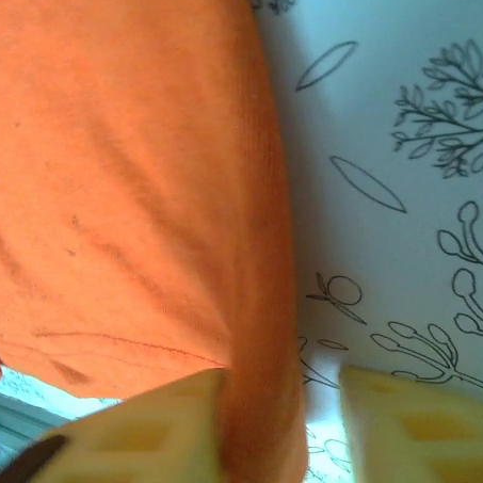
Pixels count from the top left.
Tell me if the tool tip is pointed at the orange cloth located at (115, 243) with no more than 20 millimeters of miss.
Nope.

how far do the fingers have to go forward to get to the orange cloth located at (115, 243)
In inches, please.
0.8

